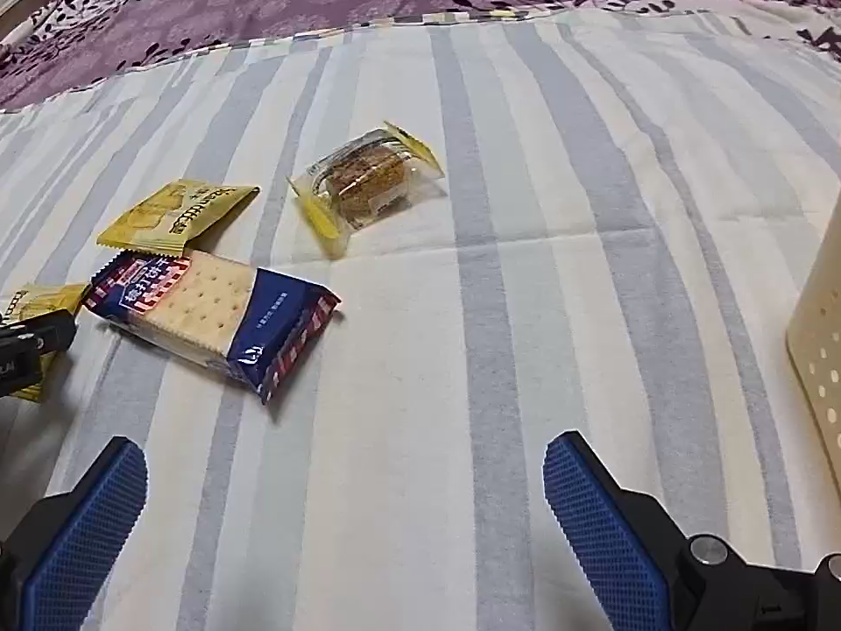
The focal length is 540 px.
Input: Is the gripper opening of 9 cm wide enough to fit around the blue-topped cracker pack at (237, 319)? (Y/N)
Output: Y
Input: Starting from the blue-topped cracker pack at (237, 319), which way in the image do you go to reach the biscuit bag at (373, 173): up or down?
Output: up
Input: Which side of the image would the blue-topped cracker pack at (237, 319) move toward on its way to the biscuit bag at (373, 173), the left or the right?
Output: right
Input: Does the width of the biscuit bag at (373, 173) exceed 1.9 cm? (Y/N)
Output: Y
